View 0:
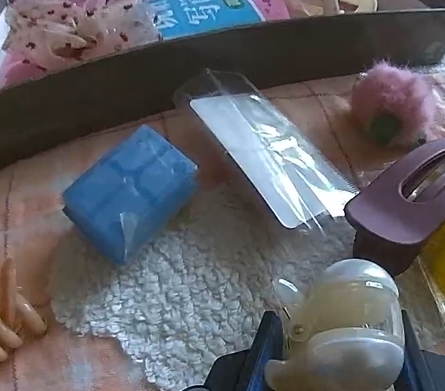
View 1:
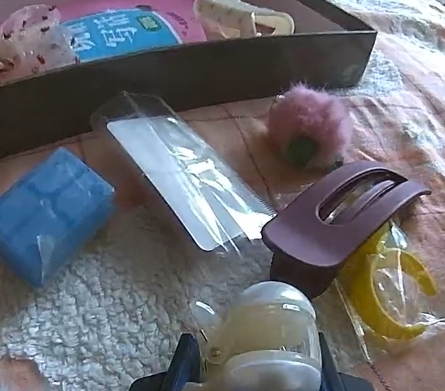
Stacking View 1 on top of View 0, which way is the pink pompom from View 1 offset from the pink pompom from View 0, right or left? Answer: Left.
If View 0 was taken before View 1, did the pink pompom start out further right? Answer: Yes.
